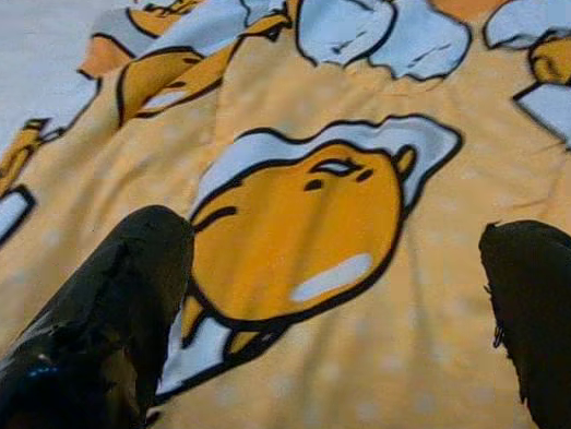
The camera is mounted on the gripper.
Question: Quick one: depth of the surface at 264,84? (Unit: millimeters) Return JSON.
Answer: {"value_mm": 360}

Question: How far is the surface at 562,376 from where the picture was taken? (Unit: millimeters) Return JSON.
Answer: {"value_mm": 72}

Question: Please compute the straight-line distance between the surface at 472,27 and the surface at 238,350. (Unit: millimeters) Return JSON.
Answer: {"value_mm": 337}

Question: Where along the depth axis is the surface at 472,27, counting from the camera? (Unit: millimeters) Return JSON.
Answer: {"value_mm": 379}

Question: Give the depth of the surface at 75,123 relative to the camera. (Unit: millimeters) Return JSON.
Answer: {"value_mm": 329}

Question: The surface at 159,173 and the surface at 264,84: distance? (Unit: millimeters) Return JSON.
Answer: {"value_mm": 118}

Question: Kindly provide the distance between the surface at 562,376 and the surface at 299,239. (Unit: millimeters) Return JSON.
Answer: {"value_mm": 181}

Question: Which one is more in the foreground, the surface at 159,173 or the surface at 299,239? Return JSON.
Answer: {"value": "surface at 299,239"}

